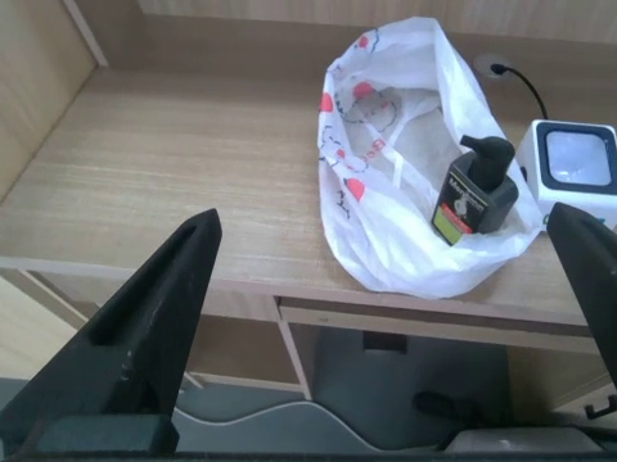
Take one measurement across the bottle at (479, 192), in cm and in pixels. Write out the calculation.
Physical span ≈ 6.5 cm
Endpoints: (444, 181), (512, 203)
Apparent span = √((512 − 444)² + (203 − 181)²) = 71 px
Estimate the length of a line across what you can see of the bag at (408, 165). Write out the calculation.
Physical span ≈ 21.1 cm
Endpoints: (321, 207), (496, 124)
Apparent span = √((496 − 321)² + (207 − 124)²) = 194 px
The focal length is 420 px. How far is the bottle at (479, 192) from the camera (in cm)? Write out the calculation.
Depth = focal length × physical span / apparent span = 420 × 6.5 / 71 = 38.5 cm
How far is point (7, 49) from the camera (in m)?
0.464
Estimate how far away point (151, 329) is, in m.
0.085
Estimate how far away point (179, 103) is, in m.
0.567
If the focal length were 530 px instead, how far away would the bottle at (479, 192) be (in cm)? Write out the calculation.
Depth = focal length × physical span / apparent span = 530 × 6.5 / 71 = 48.5 cm
